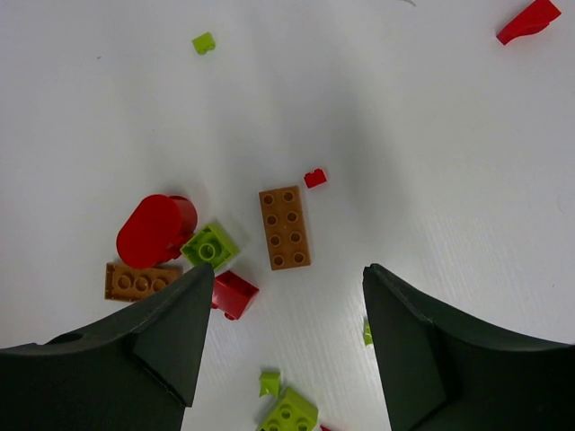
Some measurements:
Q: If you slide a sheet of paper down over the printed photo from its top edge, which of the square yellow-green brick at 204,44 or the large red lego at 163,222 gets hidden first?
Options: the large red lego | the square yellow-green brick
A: the square yellow-green brick
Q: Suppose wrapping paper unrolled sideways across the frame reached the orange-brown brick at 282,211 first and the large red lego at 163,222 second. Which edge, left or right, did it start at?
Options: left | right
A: right
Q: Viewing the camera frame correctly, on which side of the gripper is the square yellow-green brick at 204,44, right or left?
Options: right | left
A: left
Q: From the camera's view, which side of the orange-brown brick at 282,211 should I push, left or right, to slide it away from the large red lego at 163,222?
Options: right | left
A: left
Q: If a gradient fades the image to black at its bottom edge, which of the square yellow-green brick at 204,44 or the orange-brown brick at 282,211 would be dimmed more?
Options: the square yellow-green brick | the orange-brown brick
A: the orange-brown brick
